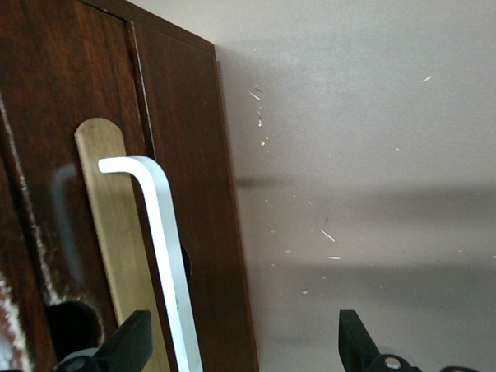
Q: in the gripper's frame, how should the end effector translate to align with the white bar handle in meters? 0.047 meters left and 0.078 meters up to line up with the white bar handle.
